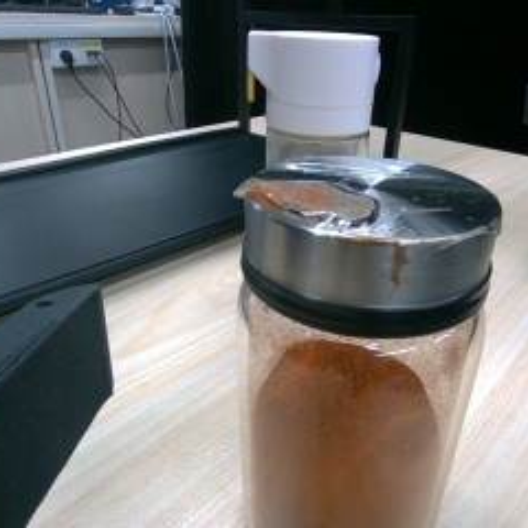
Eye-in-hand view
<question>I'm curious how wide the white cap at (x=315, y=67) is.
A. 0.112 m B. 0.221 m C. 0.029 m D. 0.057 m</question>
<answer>D.</answer>
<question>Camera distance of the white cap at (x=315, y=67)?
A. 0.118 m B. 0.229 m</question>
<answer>B.</answer>
